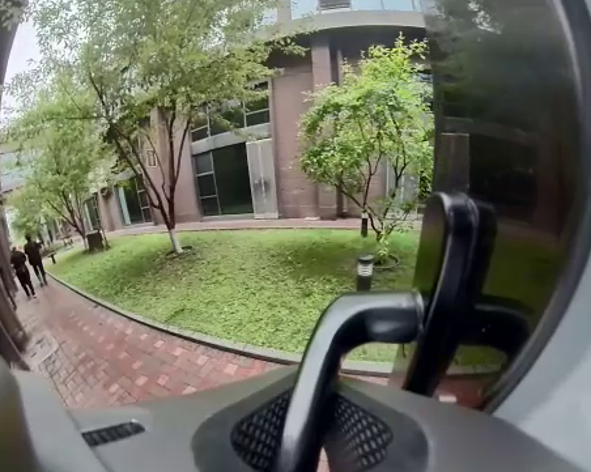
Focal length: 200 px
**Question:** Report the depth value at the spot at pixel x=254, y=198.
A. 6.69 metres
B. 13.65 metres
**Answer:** A

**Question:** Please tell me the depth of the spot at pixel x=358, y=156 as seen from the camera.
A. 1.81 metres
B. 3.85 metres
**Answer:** A

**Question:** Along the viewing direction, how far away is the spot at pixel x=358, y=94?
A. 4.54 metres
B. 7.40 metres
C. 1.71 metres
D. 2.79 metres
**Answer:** C

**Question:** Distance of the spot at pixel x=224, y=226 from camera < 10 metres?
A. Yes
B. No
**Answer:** A

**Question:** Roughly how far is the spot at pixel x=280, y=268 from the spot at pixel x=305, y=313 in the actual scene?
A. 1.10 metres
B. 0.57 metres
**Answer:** A

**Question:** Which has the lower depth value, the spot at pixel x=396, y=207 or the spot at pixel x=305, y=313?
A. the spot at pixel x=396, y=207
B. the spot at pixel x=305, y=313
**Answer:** B

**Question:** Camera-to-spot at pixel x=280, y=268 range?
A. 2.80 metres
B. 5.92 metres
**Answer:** A

